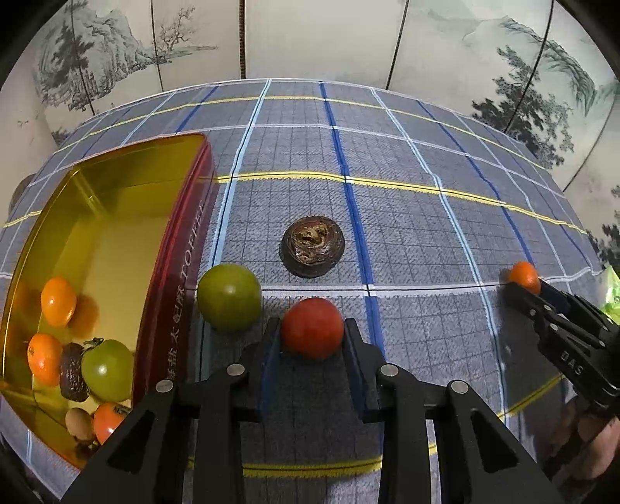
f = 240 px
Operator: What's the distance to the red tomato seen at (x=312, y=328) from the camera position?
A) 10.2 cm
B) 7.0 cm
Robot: A)
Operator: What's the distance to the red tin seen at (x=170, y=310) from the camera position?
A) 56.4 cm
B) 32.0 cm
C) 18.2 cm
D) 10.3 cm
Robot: D)
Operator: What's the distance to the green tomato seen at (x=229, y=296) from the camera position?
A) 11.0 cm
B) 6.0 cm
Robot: A)
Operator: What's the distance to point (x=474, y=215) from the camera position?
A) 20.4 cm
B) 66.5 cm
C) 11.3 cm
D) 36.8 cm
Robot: A)
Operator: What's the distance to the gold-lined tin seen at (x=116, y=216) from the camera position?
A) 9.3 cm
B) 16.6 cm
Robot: B)
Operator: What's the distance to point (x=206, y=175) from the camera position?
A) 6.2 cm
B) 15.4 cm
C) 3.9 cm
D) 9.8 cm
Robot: B)
